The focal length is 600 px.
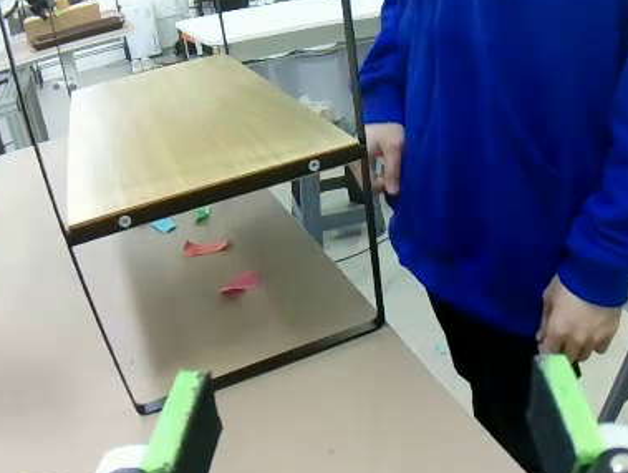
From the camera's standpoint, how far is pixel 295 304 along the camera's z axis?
53.0cm

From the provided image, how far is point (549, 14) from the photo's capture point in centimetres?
41.5

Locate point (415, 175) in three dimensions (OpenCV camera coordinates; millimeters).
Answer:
(110, -67, 641)

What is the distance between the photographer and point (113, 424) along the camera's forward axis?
0.422 metres

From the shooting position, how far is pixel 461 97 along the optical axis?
0.524 m

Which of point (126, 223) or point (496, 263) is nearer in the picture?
point (126, 223)

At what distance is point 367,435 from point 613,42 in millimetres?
342

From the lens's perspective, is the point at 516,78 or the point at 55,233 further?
the point at 55,233

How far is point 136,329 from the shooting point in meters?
0.524

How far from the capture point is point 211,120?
486 millimetres

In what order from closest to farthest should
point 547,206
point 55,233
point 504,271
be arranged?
point 547,206 → point 504,271 → point 55,233

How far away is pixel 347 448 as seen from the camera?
14.89 inches

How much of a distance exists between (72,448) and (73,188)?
0.192 metres

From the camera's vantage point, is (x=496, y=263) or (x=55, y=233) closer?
(x=496, y=263)

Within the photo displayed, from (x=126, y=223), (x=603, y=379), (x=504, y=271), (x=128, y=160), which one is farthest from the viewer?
(x=603, y=379)

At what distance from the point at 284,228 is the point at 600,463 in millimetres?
572

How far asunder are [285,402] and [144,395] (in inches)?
4.54

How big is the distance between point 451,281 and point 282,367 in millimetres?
263

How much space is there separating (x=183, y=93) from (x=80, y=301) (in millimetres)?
234

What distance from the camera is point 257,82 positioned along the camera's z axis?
57.6 centimetres

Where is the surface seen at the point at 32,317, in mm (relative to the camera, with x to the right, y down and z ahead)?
(-286, 85, 556)

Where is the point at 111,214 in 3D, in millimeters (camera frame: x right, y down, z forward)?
(-126, -12, 355)

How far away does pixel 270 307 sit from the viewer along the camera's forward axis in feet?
1.733
